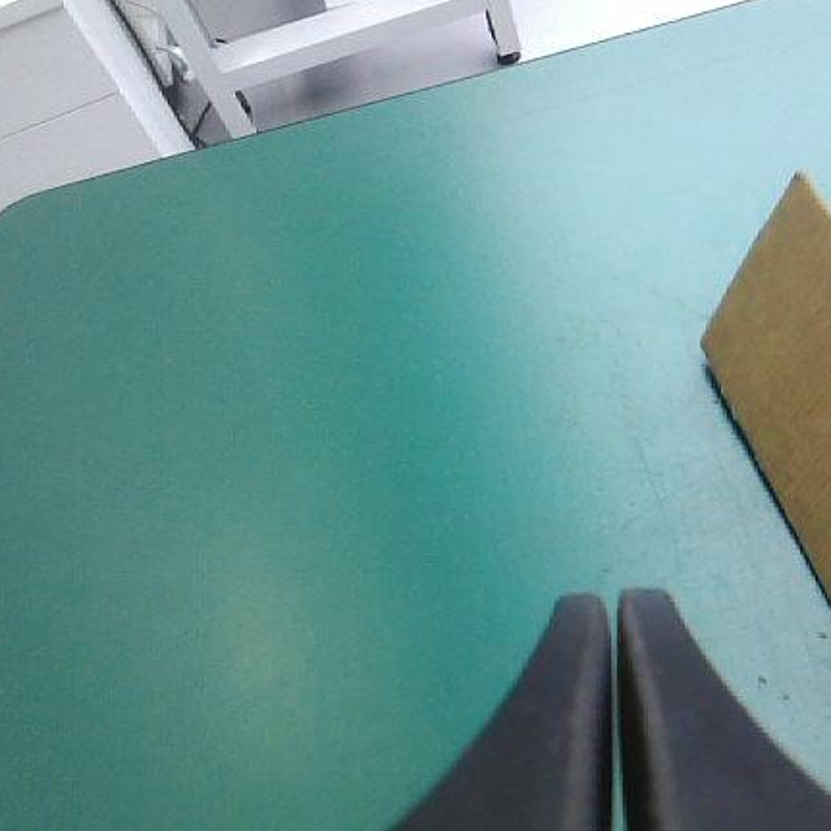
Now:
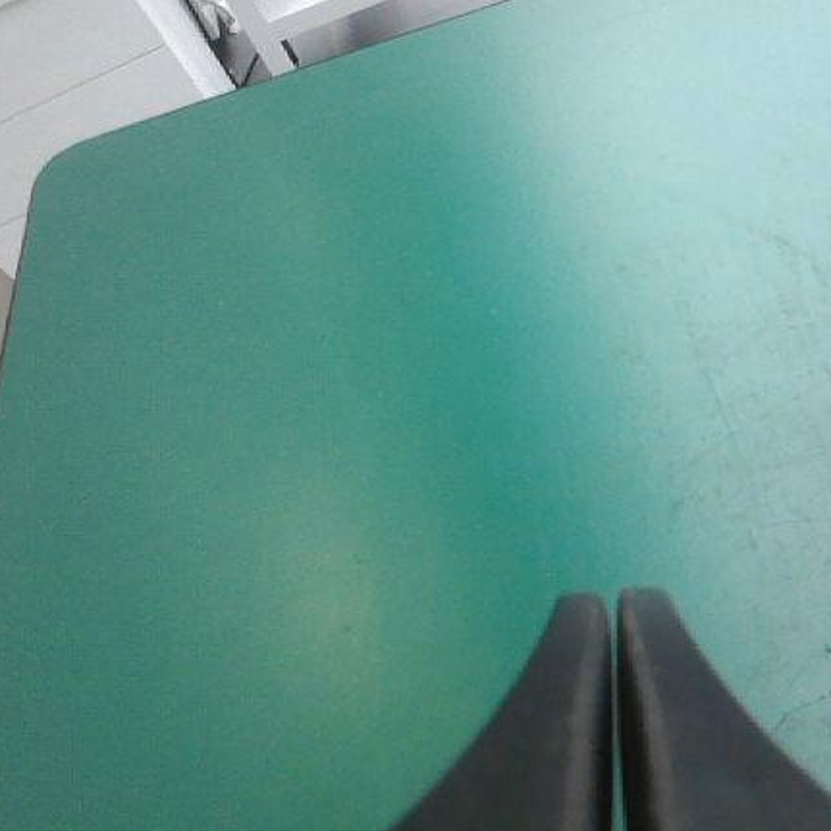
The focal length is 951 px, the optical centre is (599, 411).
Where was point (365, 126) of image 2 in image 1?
[320, 193]
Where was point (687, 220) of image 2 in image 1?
[624, 298]
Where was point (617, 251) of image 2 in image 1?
[558, 324]
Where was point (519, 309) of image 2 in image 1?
[463, 375]
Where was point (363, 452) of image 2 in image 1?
[306, 508]
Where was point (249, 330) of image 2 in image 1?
[198, 386]
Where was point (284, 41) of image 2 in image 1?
[238, 91]
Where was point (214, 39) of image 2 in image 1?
[168, 86]
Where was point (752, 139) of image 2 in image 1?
[687, 225]
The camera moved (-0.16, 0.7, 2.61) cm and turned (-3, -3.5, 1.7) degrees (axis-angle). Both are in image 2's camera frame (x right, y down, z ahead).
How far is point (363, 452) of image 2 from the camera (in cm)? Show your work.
Same point in image 1: (306, 508)
Lens distortion: small
Corrected for the turn = (306, 508) rotated by (3, 3.5, -1.7) degrees = (372, 464)
Parallax in y = 464 − 452 = 12 px
Pixels from centre = 464 − 411 = 53 px
Depth = (focal length × move down − pixels from centre × move ahead) / parallax = (951 × 0.7 − 53 × 2.61) / 12 = (665.7 − 138.33) / 12 = 527.37 / 12 = 43.9 cm
